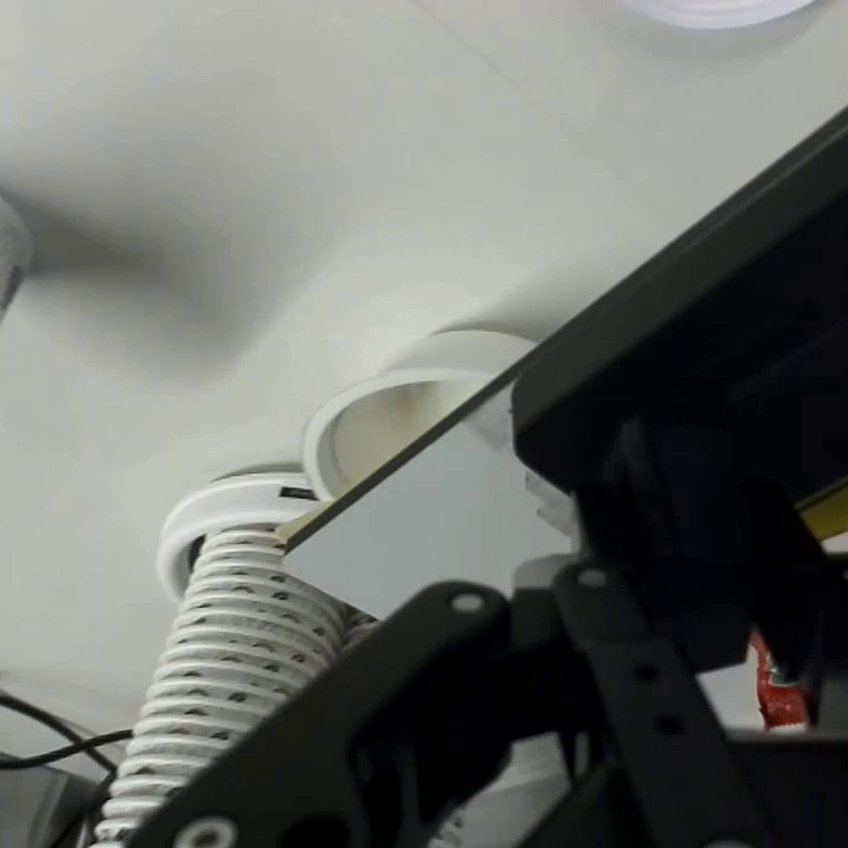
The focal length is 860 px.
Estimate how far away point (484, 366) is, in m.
0.328
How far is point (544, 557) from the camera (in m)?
0.229
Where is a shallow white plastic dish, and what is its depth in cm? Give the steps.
Location: (382, 419)
Opposite edges: (305, 472), (486, 331)
Span in pixels = sqrt((486 - 305)^2 + (472 - 331)^2) = 229 px
Actual span ≈ 10.3 cm
Depth = focal length * actual span / span in pixels = 860 * 10.3 / 229 = 38.7 cm
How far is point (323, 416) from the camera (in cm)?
35.6
